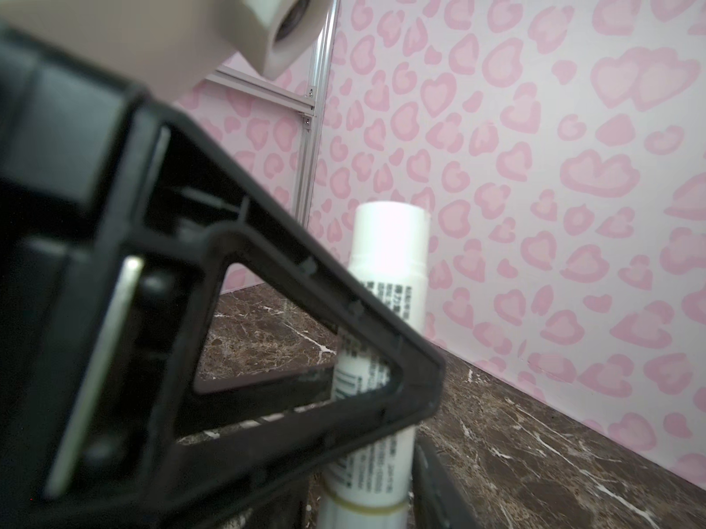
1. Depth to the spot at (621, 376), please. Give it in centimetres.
47.7 cm
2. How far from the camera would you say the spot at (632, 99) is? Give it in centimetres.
43.3 cm
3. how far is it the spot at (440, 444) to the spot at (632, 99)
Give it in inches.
21.5 in
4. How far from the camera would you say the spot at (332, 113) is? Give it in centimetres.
72.9 cm
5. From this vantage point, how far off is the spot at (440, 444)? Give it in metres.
0.394 m
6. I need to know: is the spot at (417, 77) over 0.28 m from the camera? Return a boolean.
true
